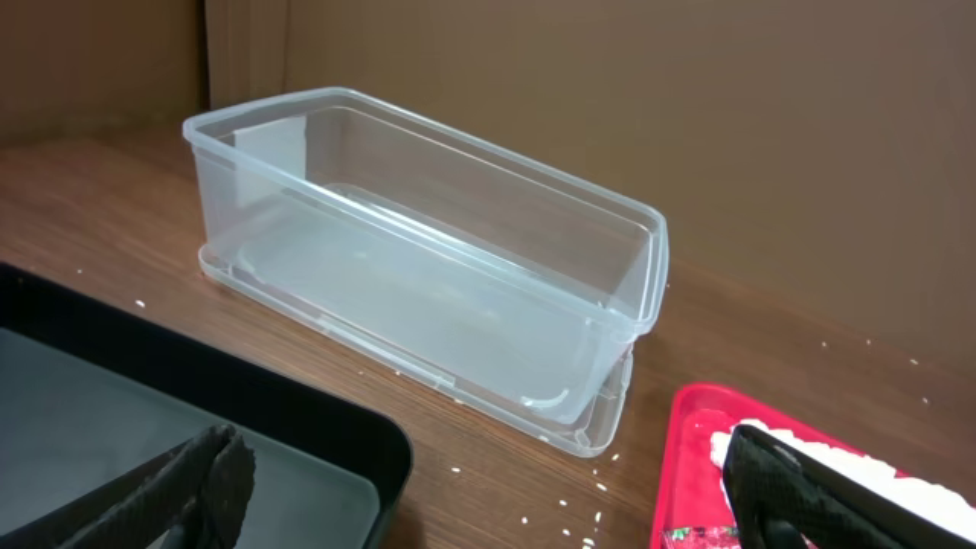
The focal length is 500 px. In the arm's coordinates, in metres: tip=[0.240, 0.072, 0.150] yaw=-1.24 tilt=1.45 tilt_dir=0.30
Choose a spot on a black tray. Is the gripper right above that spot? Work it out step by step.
Black tray: pixel (116, 388)
Going straight down, the gripper lands: below the picture
Offset right in the picture ≈ -0.163 m
Offset up in the picture ≈ 0.126 m
Picture right, in the arm's axes = (cos(yaw), sin(yaw)) = (cos(-1.24), sin(-1.24)) = (0.325, -0.946)
Picture up, in the arm's axes = (-sin(yaw), cos(yaw)) = (0.946, 0.325)
Move = offset right · picture right + offset up · picture up = -0.163 · (0.325, -0.946) + 0.126 · (0.946, 0.325) = (0.066, 0.195) m
Target = tip + move = (0.240, 0.072) + (0.066, 0.195) = (0.306, 0.267) m
Length of the move = √(0.066² + 0.195²) = 0.206 m
Lined up (within 0.02 m)? 0.206 ≥ 0.02, so no
